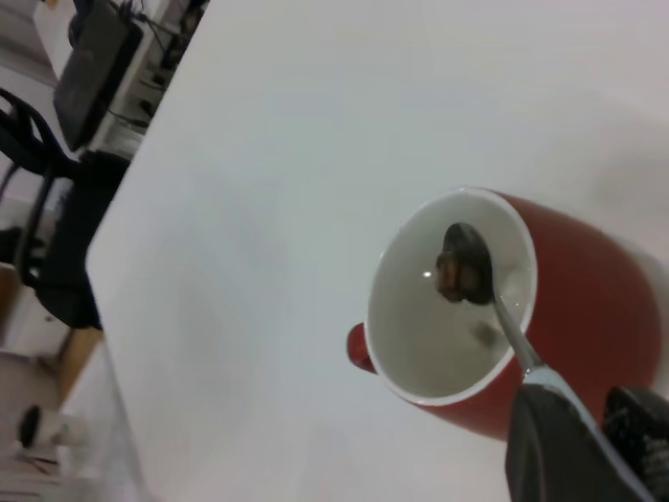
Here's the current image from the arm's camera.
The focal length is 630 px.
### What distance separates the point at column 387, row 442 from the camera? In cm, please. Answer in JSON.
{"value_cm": 33.8}

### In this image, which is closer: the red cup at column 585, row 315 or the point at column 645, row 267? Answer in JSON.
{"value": "red cup at column 585, row 315"}

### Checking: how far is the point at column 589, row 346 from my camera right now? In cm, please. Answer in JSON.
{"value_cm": 21.0}

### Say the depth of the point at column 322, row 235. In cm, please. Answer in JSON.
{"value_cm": 43.6}

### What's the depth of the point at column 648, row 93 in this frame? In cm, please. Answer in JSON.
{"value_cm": 28.1}

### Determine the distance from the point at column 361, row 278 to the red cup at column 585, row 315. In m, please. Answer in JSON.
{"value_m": 0.195}

